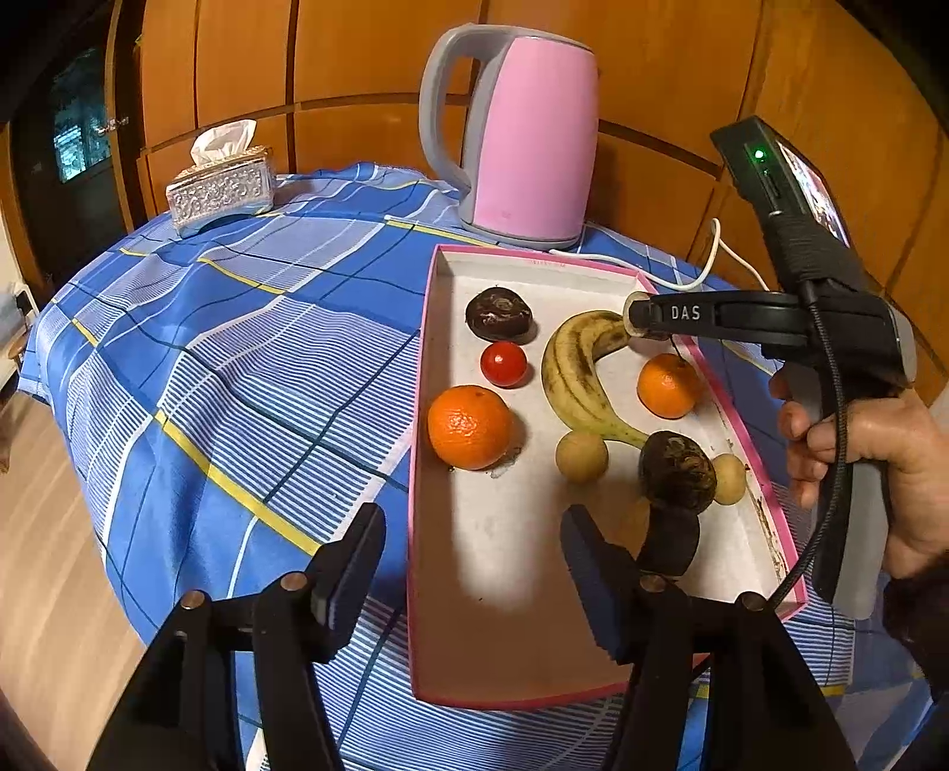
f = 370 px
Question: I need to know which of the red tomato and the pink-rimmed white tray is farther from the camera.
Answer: The red tomato

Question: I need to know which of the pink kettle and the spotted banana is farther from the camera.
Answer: The pink kettle

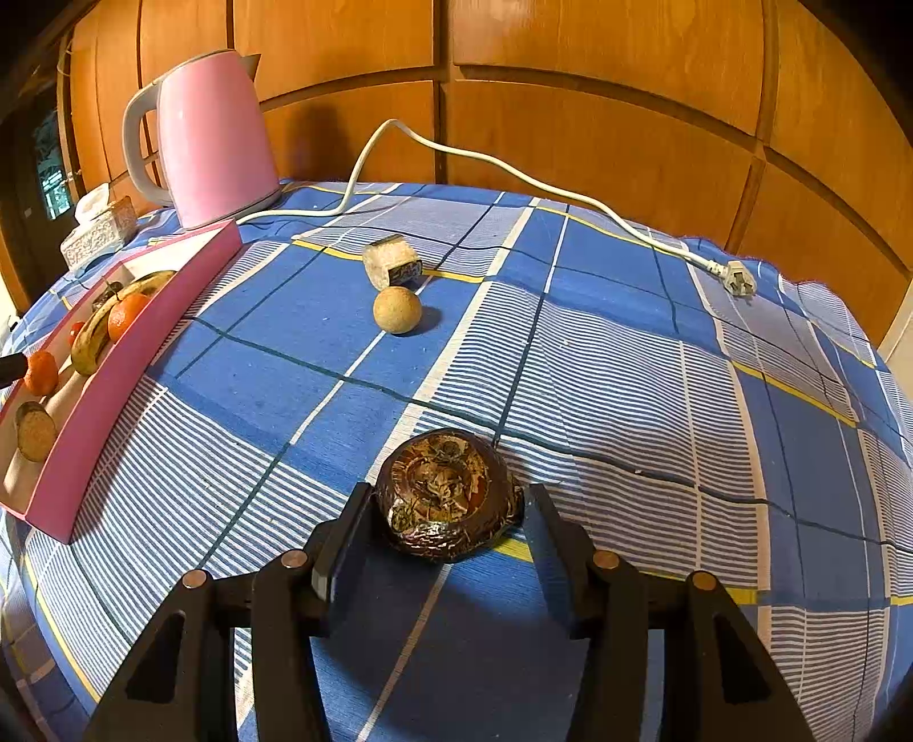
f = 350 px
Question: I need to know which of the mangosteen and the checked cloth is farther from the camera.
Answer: The checked cloth

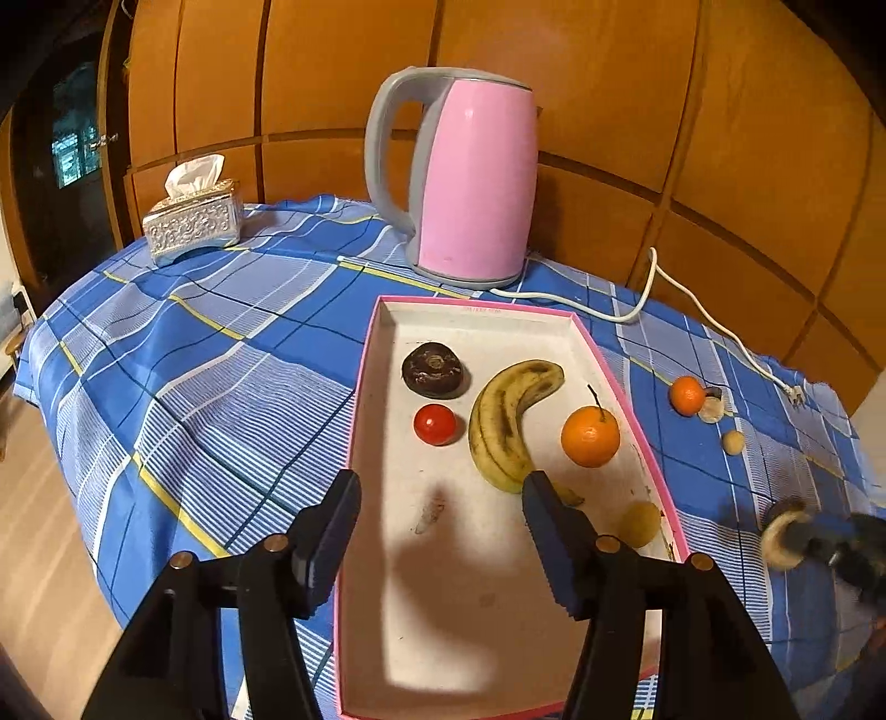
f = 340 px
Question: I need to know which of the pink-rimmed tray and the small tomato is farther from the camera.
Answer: The pink-rimmed tray

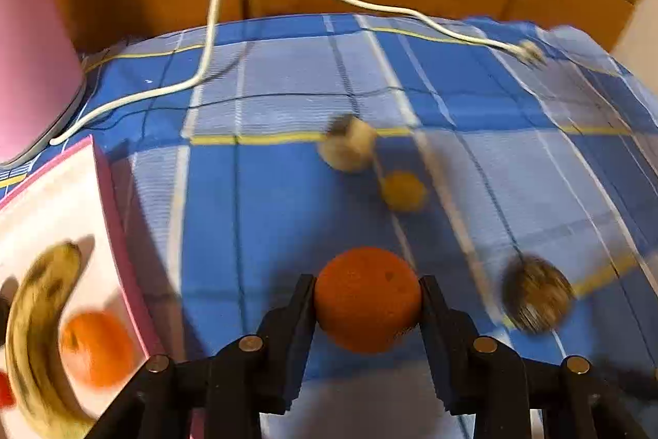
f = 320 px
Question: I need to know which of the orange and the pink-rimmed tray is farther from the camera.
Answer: The pink-rimmed tray

